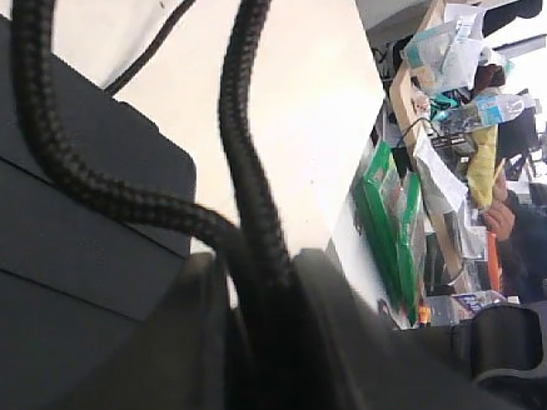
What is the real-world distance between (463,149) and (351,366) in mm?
1513

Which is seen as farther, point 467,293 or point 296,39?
point 467,293

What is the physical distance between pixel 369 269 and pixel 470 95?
0.619 metres

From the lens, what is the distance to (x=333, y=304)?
9.4cm

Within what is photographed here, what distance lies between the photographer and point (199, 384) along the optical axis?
0.242 feet

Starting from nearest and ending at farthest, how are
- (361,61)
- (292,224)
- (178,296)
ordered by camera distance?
1. (178,296)
2. (292,224)
3. (361,61)

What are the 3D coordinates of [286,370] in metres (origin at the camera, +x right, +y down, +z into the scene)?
(0.002, 0.026, 0.101)

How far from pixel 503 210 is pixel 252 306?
1.778 metres

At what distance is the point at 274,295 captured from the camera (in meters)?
0.101

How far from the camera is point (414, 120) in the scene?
129.4 cm

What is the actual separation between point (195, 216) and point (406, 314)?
3.922ft

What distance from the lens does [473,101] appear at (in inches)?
58.47

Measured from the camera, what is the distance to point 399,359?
78 mm

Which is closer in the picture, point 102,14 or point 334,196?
point 102,14

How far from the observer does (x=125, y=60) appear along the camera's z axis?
1.292 feet

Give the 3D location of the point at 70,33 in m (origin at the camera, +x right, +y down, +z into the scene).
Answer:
(-0.118, -0.100, 0.351)

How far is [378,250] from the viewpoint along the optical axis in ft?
4.040
